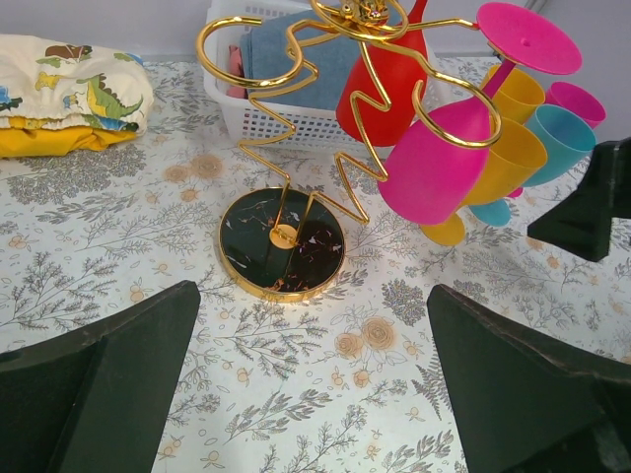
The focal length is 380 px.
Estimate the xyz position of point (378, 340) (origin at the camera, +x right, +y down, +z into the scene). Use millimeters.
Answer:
(69, 114, 443)

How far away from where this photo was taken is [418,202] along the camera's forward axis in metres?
0.342

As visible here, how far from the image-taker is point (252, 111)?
0.463 m

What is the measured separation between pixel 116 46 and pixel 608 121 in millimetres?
924

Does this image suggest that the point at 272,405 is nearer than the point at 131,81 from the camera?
Yes

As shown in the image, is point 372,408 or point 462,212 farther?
point 462,212

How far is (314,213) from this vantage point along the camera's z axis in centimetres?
49.5

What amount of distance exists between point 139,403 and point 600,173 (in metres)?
0.355

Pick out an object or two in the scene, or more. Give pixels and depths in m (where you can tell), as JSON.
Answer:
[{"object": "folded patterned cloth", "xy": [69, 94], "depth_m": 0.465}, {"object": "pink wine glass", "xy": [430, 169]}, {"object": "white basket", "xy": [254, 120], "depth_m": 0.484}]

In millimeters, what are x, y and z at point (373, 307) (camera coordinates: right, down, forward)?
(67, 80, 464)

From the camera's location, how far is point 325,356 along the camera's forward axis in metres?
0.418

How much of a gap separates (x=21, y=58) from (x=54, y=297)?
337mm

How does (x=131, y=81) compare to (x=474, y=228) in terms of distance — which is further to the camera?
(x=474, y=228)

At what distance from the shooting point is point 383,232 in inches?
20.93

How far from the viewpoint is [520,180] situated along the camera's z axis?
431 millimetres

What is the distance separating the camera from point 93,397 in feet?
0.265

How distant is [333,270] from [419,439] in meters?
0.201

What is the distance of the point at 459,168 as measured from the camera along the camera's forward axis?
1.028 ft
